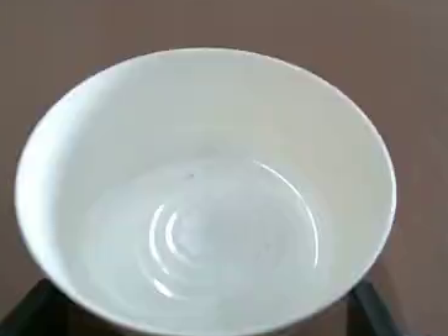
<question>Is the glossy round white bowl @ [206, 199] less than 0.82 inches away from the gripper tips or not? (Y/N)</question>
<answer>N</answer>
